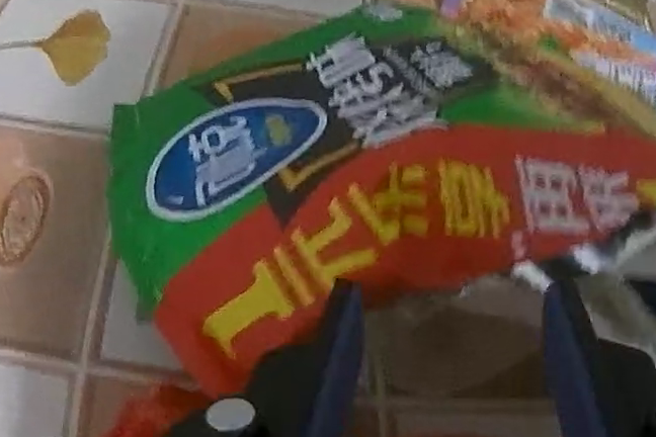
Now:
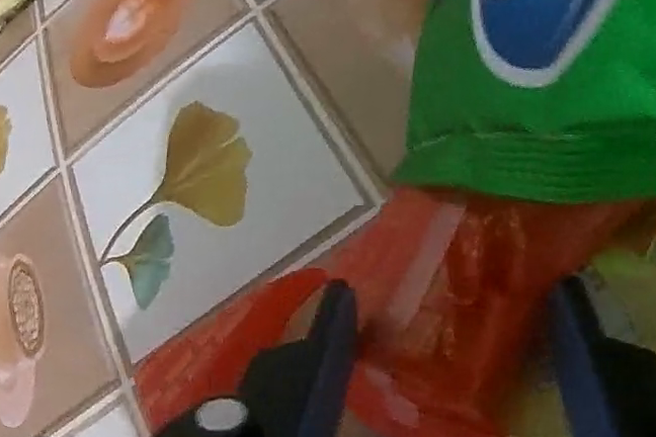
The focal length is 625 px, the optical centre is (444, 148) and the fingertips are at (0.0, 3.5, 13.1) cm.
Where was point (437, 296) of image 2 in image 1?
out of view
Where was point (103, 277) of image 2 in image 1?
[116, 268]
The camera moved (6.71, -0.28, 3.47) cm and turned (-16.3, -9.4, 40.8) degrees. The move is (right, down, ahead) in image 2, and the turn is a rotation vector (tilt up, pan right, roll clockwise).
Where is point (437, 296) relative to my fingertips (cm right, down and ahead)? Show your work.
Same point in image 1: out of view, so can't triangulate
Depth by eye ≈ 11.1 cm
Right of the camera = (x - centre x) · depth / focal length = (437 - 444) · 11.1 / 625 = -0.1 cm
Down from the camera = (y - centre y) · depth / focal length = (296 - 148) · 11.1 / 625 = 2.6 cm
From the fingertips = (right, down, depth) - fingertips = (-0.1, 2.6, 11.1) - (0.0, 3.5, 13.1) = (-0.1, -0.9, -2.0) cm
Would the fingertips close on that exact spot? maybe
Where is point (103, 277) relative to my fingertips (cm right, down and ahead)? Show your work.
Same point in image 1: (116, 268)
Lens distortion: too large to triangulate
Depth by eye ≈ 18.6 cm
Right of the camera ≈ -11.6 cm
Down from the camera ≈ 4.4 cm
From the fingertips = (right, down, depth) - fingertips = (-11.6, 4.4, 18.6) - (0.0, 3.5, 13.1) = (-11.6, 0.9, 5.5) cm
Would the fingertips close on that exact spot? no
